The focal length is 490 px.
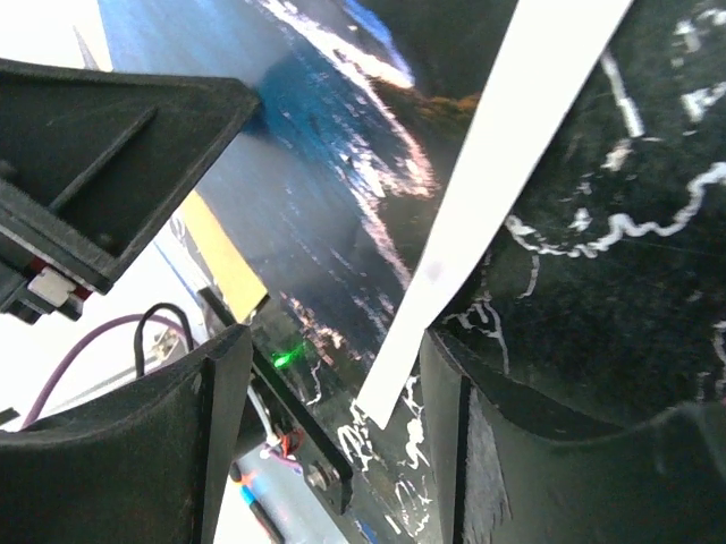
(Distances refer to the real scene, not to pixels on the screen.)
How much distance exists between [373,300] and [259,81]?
86mm

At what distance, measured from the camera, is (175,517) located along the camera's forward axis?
0.086m

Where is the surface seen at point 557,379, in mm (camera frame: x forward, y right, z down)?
(118, 47, 26)

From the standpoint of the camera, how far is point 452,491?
10.2 centimetres

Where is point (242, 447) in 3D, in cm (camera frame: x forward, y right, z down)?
(33.9, -8.4, 12.2)

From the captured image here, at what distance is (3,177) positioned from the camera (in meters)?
0.128

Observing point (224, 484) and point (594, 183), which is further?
point (224, 484)

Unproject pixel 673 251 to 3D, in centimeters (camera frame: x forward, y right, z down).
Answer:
(8.4, 5.3, -0.4)

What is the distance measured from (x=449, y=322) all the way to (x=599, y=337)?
0.048m

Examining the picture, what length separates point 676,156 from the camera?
0.077 meters

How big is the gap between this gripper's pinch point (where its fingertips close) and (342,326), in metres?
0.056

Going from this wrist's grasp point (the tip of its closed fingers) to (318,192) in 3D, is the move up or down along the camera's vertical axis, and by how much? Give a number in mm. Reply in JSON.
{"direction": "up", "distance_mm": 47}

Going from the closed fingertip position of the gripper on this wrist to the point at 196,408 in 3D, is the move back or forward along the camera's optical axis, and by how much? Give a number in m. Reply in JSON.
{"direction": "back", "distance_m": 0.051}

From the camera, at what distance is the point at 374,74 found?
0.397 ft

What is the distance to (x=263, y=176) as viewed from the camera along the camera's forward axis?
0.659 ft

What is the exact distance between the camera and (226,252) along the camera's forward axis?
0.940 feet

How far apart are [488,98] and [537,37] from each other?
0.050 feet

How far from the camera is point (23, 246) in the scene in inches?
4.91

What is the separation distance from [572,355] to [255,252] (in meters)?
0.171

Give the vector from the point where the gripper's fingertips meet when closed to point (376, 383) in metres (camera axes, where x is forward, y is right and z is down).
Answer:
(0.052, 0.015, 0.027)

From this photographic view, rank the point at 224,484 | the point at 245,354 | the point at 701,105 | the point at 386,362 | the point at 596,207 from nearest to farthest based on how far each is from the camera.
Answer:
1. the point at 701,105
2. the point at 596,207
3. the point at 224,484
4. the point at 245,354
5. the point at 386,362

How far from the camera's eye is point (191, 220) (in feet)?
1.064

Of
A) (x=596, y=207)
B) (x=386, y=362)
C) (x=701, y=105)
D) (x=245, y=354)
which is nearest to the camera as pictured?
(x=701, y=105)

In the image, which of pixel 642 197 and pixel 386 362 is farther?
pixel 386 362

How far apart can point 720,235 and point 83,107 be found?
0.513ft

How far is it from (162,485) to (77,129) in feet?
0.353

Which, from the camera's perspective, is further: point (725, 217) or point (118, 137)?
point (118, 137)
